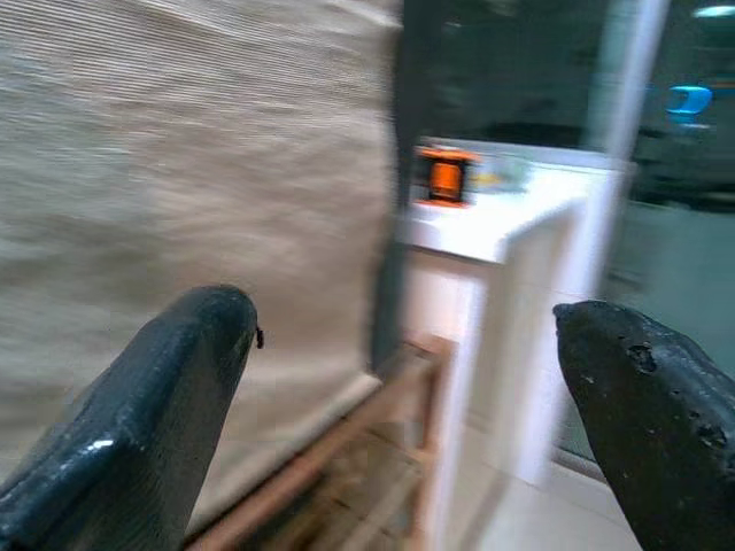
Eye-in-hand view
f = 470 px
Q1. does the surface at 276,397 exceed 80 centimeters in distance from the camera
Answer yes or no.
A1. No

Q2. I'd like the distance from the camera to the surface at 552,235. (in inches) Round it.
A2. Around 33 inches.

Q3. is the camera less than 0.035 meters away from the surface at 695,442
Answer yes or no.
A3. No

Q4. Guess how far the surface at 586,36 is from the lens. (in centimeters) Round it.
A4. I'd say 92 centimeters.

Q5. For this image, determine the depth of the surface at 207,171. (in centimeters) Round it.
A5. It's roughly 25 centimeters from the lens.

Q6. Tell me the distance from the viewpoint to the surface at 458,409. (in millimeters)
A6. The surface at 458,409 sits about 659 millimeters away.

